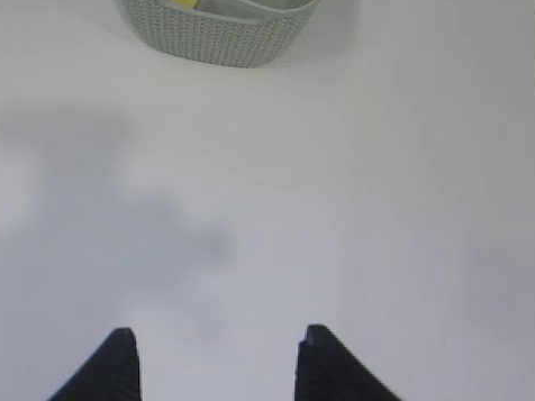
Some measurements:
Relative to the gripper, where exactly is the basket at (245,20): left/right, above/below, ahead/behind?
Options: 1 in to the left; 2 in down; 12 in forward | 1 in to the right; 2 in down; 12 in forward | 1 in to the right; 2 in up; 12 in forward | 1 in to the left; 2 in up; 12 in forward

1 in to the right; 2 in up; 12 in forward

